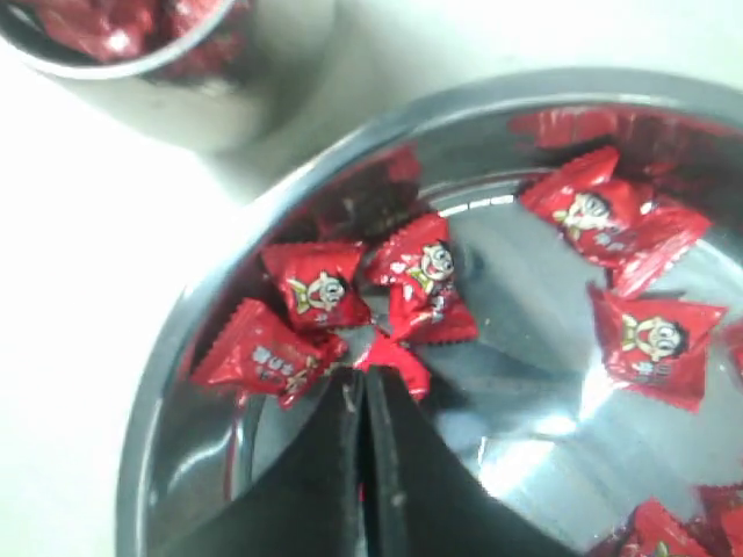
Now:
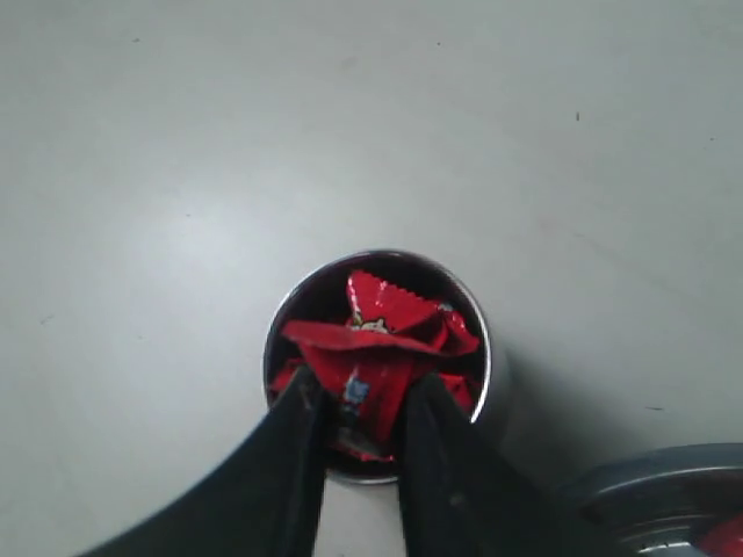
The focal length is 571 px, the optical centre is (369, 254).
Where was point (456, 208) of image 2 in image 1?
out of view
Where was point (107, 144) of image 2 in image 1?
out of view
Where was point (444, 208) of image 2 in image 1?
out of view
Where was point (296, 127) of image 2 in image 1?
out of view
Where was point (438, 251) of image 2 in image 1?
out of view
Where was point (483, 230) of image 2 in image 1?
out of view
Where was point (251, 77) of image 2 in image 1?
out of view
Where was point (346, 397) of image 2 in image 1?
moved
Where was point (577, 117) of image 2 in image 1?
out of view
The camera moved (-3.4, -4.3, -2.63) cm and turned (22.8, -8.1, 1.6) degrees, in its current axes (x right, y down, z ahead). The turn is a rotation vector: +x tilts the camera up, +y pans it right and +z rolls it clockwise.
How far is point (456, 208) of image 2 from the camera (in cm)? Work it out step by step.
In image 1: out of view, so can't triangulate
Estimated depth ≈ 24.9 cm
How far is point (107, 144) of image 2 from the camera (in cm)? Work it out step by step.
In image 1: out of view, so can't triangulate
Estimated depth ≈ 32.2 cm
